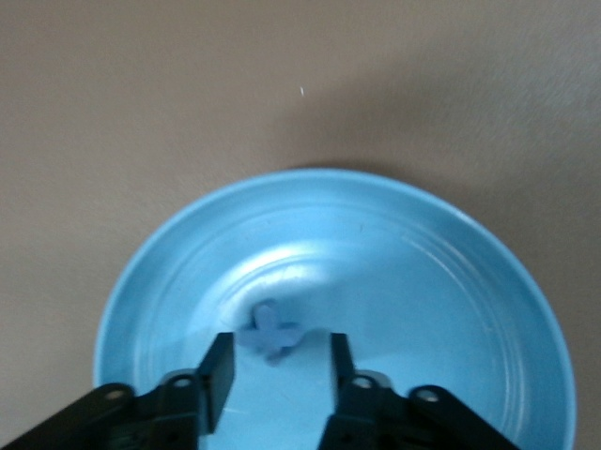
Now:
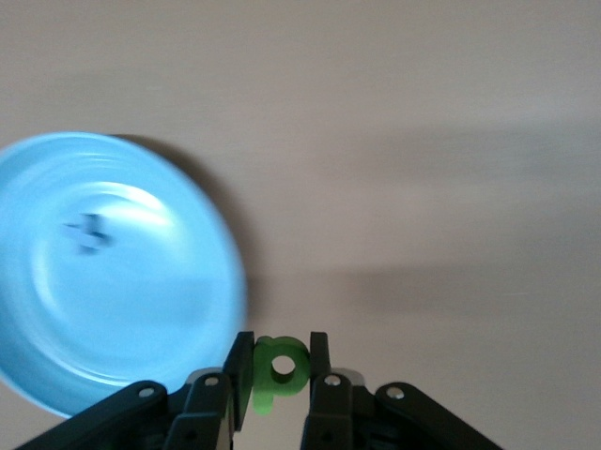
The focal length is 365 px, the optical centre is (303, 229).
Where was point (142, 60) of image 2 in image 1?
[285, 63]
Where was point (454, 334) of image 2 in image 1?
out of view
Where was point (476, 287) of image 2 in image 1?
out of view
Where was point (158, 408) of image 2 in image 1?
on the gripper
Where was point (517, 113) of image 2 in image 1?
out of view
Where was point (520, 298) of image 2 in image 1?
out of view
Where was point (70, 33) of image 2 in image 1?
[179, 68]
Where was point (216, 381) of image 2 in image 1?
on the gripper
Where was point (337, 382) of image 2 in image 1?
on the gripper
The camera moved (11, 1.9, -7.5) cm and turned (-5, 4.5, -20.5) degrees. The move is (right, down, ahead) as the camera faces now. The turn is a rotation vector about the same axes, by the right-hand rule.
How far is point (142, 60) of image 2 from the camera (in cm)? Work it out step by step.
Same point in image 1: (285, 63)
Lens distortion: small
Without the rotation = (285, 63) rotated by (5, -4.5, 20.5) degrees = (323, 23)
Disparity in x = 323 - 142 = 181 px
Pixels from centre = 323 - 303 = 20 px
Depth = (focal length * move right - pixels from centre * move ahead) / disparity = (365 * 11 - 20 * (-7.5)) / 181 = (4015 - (-150)) / 181 = 4165 / 181 = 23.0 cm
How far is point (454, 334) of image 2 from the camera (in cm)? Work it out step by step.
Same point in image 1: out of view, so can't triangulate
Estimated depth ~ 24.1 cm
